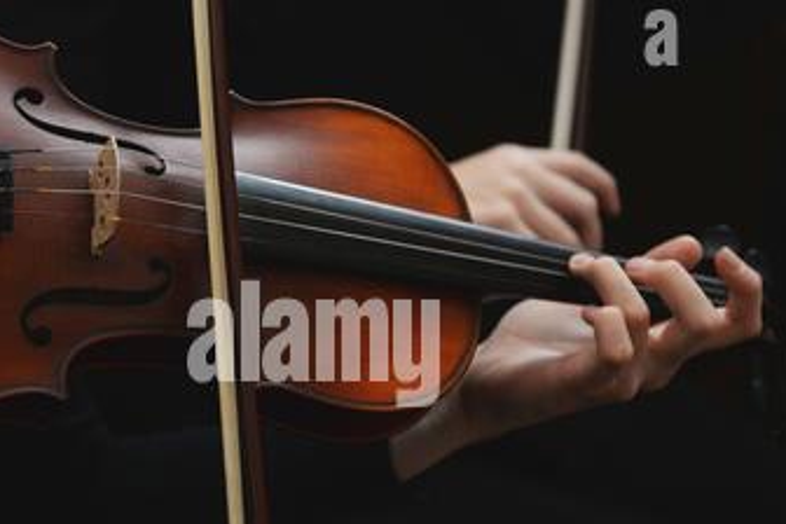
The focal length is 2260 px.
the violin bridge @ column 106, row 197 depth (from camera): 85 centimeters
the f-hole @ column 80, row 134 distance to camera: 87 centimeters
